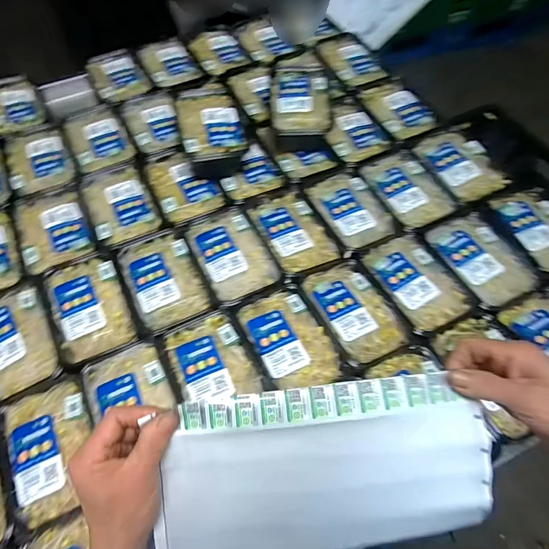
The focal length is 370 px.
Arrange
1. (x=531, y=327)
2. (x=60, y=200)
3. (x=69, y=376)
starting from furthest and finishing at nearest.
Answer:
1. (x=60, y=200)
2. (x=531, y=327)
3. (x=69, y=376)

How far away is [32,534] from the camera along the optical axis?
1.300 feet

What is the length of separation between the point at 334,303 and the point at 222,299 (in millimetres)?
176

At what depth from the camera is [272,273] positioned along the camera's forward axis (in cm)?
61.3

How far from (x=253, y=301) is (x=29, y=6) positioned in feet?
5.811

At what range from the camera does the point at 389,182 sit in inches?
29.10

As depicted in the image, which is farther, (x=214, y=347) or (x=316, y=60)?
(x=316, y=60)

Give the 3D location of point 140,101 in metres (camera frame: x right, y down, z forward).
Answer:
(-0.288, -0.364, 0.807)

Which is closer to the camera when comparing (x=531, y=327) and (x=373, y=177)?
(x=531, y=327)

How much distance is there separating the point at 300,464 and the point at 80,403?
344 mm

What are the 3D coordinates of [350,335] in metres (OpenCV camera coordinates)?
(0.111, 0.093, 0.558)

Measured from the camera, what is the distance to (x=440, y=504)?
315 mm

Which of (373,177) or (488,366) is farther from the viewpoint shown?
(373,177)

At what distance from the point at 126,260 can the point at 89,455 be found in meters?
0.412

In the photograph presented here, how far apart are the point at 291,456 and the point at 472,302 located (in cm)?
44.5

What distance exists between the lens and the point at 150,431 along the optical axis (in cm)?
25.8

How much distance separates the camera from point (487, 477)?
310 millimetres

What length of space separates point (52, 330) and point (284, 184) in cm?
47.8

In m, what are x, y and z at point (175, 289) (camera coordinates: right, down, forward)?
(-0.161, 0.026, 0.583)

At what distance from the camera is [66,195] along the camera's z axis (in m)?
0.672

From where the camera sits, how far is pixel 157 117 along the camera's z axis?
0.782m

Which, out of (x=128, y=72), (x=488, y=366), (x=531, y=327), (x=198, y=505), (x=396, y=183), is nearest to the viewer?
(x=198, y=505)

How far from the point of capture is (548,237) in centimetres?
67.5
